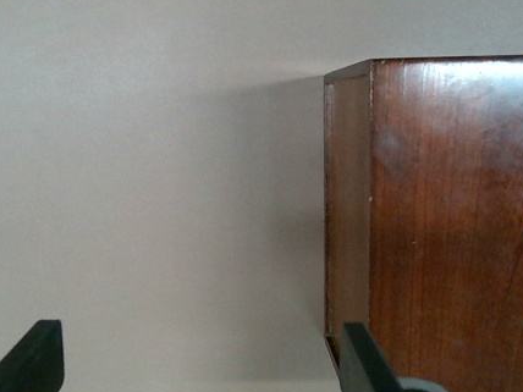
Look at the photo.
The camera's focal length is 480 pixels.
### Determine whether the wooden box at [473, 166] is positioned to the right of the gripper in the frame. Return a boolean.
true

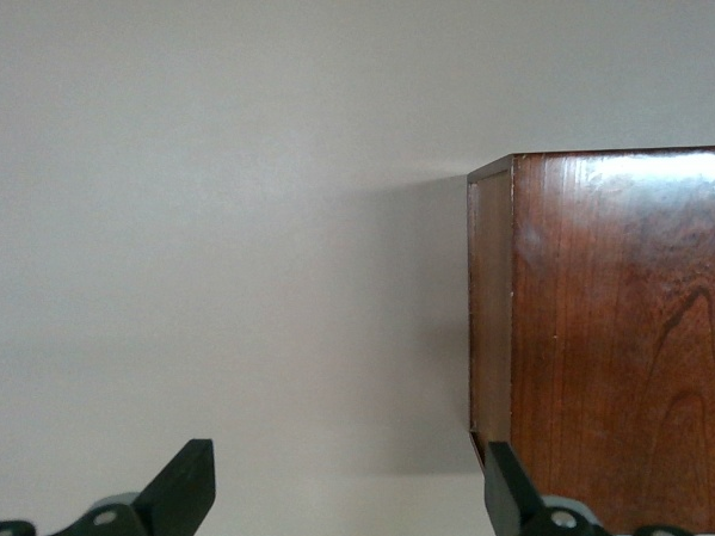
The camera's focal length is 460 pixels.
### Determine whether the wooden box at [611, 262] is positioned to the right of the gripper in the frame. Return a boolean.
true

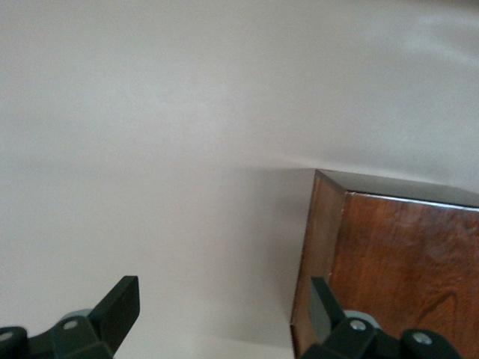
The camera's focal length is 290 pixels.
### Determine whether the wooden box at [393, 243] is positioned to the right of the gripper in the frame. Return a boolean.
true

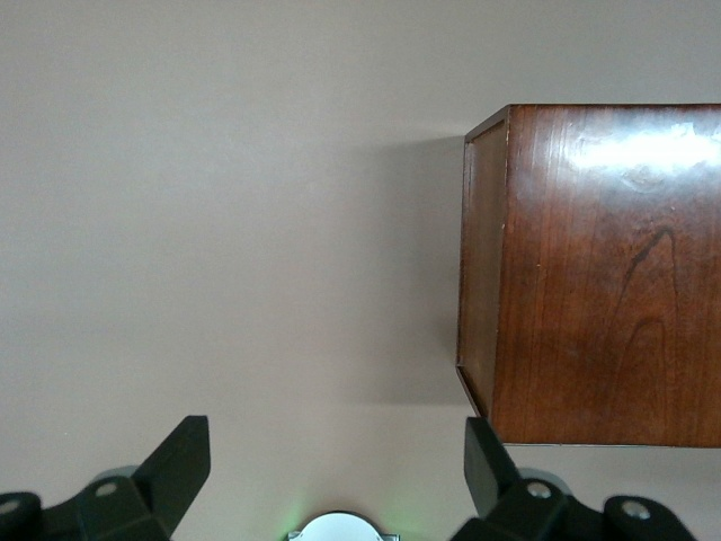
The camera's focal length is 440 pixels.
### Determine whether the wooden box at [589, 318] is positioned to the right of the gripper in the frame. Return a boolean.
true

